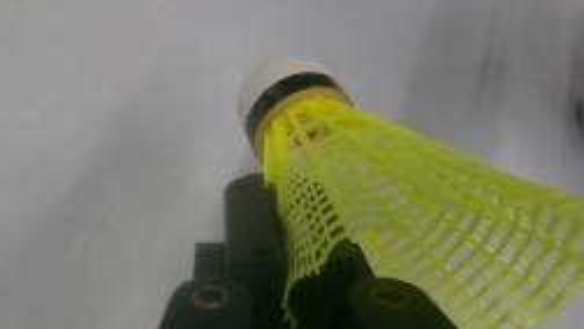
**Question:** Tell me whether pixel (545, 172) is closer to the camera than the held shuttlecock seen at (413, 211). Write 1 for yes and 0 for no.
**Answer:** 0

